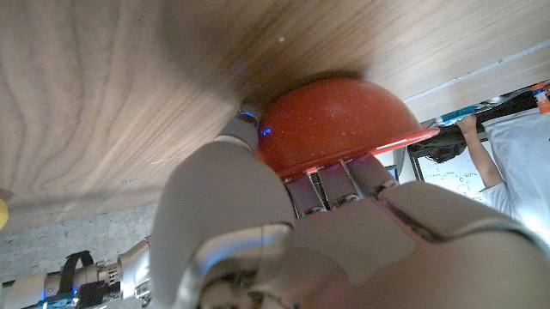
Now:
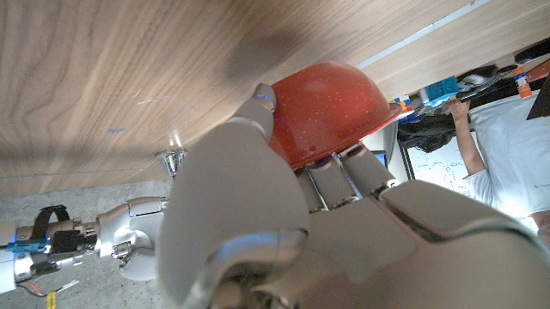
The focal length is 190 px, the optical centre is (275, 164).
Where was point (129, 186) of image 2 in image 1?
[139, 210]
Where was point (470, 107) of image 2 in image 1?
[482, 120]
